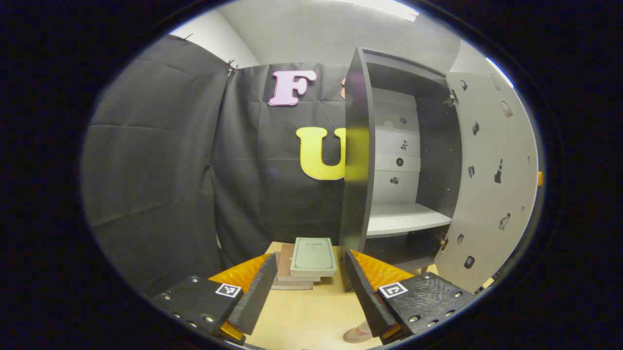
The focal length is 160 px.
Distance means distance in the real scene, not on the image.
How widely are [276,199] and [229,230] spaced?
15.50 inches

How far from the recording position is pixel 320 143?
821 millimetres

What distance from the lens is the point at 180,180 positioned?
566mm

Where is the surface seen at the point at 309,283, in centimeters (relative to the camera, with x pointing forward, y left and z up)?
(48.5, 0.4, -47.9)

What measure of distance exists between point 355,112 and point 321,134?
0.358 m

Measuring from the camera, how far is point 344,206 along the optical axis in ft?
2.141

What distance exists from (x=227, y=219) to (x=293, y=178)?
1.620 feet

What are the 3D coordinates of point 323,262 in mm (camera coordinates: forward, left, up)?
(537, -51, -385)

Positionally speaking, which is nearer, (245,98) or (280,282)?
(280,282)

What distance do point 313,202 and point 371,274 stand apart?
0.750 m

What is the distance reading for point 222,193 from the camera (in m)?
0.807

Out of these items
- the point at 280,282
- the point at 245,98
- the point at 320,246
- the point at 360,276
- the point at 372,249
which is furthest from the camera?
the point at 245,98

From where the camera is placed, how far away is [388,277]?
8.2 cm

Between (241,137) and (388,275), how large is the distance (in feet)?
3.094

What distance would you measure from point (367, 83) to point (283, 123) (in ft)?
1.971

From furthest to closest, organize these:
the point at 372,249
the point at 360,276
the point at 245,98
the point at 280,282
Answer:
the point at 245,98
the point at 372,249
the point at 280,282
the point at 360,276

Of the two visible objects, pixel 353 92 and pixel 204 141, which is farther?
pixel 204 141

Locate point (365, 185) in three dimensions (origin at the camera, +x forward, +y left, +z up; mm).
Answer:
(382, -142, -22)

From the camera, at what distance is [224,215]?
80.4 centimetres

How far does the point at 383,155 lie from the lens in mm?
648

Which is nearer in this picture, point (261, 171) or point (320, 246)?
point (320, 246)

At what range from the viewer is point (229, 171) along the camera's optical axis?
0.812m

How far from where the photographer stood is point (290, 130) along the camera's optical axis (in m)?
0.839
